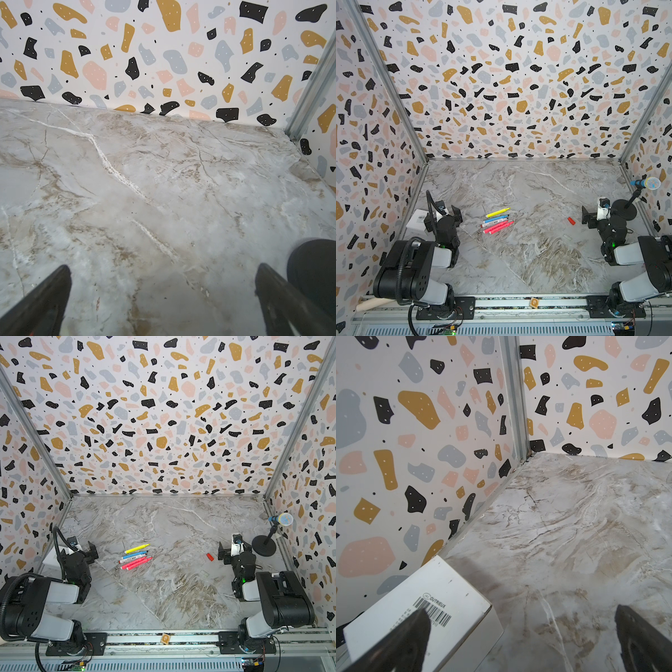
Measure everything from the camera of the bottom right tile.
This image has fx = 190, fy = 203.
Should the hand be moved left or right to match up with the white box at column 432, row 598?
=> The white box at column 432, row 598? left.
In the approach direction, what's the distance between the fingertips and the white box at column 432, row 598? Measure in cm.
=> Approximately 5.3 centimeters.
